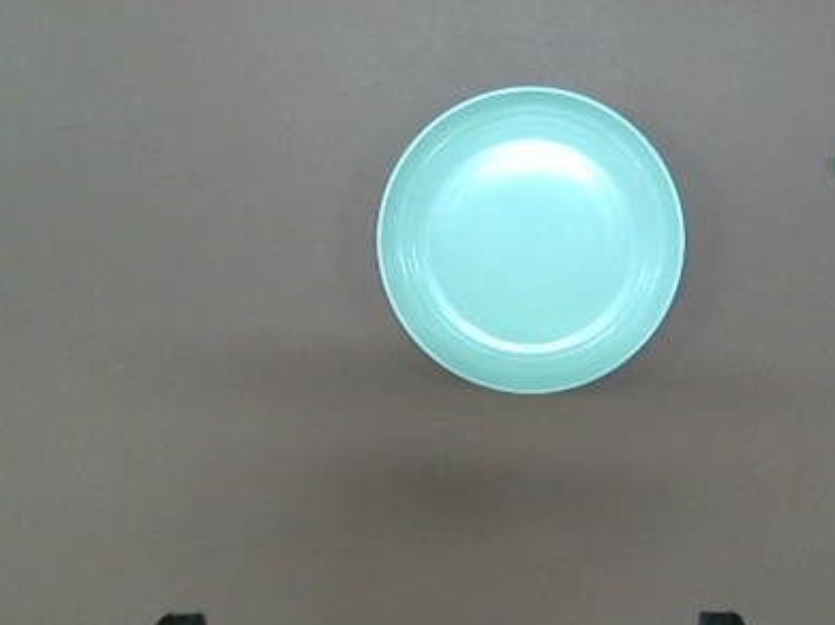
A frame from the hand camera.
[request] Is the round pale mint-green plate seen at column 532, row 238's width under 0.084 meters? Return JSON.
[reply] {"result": false}
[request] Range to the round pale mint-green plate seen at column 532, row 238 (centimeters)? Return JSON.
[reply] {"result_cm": 55.4}
